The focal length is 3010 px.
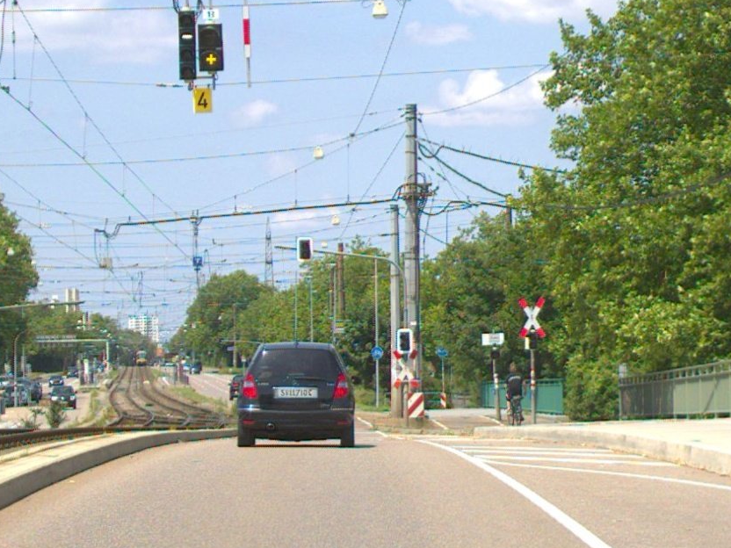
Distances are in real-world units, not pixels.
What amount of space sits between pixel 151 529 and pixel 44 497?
3942 mm

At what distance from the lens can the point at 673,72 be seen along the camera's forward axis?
256 ft

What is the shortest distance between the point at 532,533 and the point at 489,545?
1439 mm

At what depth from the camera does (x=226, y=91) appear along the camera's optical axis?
4744 cm

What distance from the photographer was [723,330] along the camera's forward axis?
74.6 m

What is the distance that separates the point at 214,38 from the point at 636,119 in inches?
1301

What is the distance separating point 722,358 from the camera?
74672mm

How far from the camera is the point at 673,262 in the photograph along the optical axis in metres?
77.2

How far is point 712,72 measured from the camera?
77.3 m

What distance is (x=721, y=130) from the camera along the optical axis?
77.3m

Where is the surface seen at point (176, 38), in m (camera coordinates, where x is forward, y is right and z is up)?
(47.29, -2.97, 3.67)

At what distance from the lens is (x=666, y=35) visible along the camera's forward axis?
7761cm

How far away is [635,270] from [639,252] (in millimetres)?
1106

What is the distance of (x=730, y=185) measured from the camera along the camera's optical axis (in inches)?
2922

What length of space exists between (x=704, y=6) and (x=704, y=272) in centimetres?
680

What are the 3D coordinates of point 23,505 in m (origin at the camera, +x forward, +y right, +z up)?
(23.14, -2.64, -1.77)

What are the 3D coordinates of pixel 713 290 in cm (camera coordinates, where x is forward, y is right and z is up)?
(7496, 868, -41)
